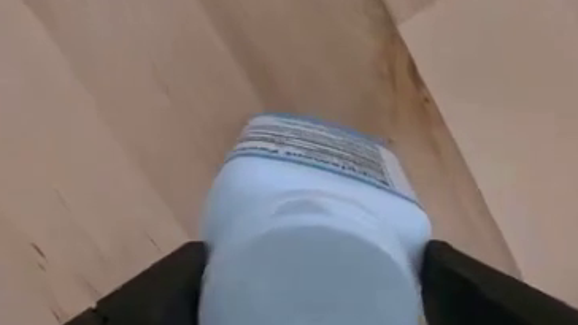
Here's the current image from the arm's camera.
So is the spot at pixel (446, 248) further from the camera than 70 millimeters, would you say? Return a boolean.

true

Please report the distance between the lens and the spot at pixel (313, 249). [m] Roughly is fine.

The camera is 0.09 meters from the spot at pixel (313, 249).

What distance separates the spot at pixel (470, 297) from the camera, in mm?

Its depth is about 85 millimeters.

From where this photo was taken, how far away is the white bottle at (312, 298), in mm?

About 87 millimeters from the camera.

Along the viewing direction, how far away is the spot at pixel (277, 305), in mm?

It's roughly 87 millimeters from the lens.

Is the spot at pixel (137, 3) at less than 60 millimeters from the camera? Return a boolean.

false

